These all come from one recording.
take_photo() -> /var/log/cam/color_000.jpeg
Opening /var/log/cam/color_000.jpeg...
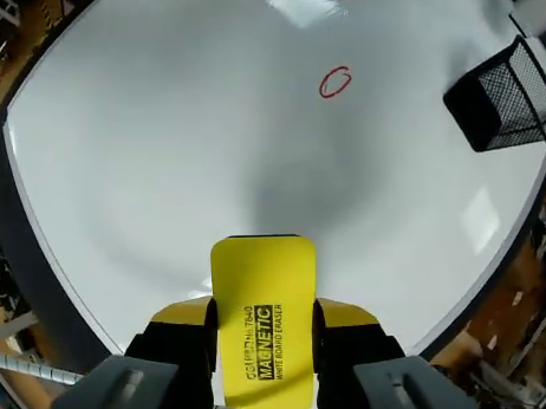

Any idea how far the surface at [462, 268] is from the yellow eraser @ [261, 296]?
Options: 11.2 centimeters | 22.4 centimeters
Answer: 22.4 centimeters
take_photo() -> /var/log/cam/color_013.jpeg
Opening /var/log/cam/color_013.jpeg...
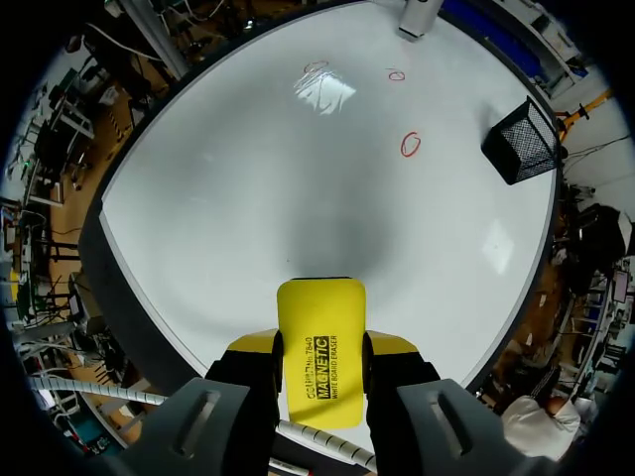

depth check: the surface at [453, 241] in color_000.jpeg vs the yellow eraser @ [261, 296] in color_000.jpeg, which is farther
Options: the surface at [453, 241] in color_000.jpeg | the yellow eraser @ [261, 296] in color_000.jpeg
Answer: the surface at [453, 241] in color_000.jpeg
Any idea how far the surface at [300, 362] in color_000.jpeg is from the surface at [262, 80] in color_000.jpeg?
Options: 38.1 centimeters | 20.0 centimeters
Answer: 20.0 centimeters
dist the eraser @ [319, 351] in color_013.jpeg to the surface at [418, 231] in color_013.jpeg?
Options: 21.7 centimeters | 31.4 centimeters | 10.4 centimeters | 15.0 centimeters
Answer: 15.0 centimeters
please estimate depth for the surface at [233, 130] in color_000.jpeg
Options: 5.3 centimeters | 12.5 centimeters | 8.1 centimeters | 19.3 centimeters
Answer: 19.3 centimeters
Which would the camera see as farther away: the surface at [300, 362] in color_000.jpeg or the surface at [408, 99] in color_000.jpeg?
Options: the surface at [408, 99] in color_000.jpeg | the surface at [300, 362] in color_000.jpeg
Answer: the surface at [408, 99] in color_000.jpeg
